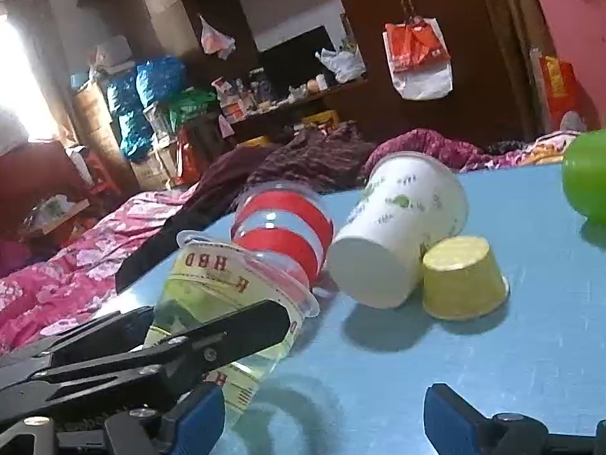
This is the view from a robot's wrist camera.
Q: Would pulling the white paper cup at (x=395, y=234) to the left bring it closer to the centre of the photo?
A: yes
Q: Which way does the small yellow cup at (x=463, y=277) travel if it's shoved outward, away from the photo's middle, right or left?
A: right
